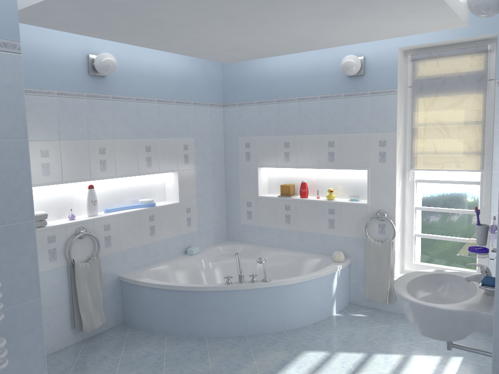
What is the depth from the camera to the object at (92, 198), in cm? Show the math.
Edge pixels: (90, 184), (92, 216)
Physical size parallel to the image plane ≈ 27.8 cm
Size in the image = sqrt((92 - 90)^2 + (216 - 184)^2) = 32 px
Focal length ≈ 430 px
Depth = focal length * physical size / size in the image = 430 * 27.8 / 32 = 373.6 cm
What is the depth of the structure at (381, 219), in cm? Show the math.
Edge pixels: (379, 210), (393, 241)
Physical size parallel to the image plane ≈ 31.3 cm
Size in the image = sqrt((393 - 379)^2 + (241 - 210)^2) = 34 px
Depth = focal length * physical size / size in the image = 430 * 31.3 / 34 = 395.9 cm
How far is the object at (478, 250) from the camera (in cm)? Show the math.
Edge pixels: (468, 249), (489, 250)
Physical size parallel to the image plane ≈ 9.5 cm
Size in the image = sqrt((489 - 468)^2 + (250 - 249)^2) = 21 px
Depth = focal length * physical size / size in the image = 430 * 9.5 / 21 = 194.5 cm
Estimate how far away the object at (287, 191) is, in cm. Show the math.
Edge pixels: (280, 190), (294, 190)
Physical size parallel to the image plane ≈ 15.8 cm
Size in the image = 294 - 280 = 14 px
Depth = focal length * physical size / size in the image = 430 * 15.8 / 14 = 485.3 cm
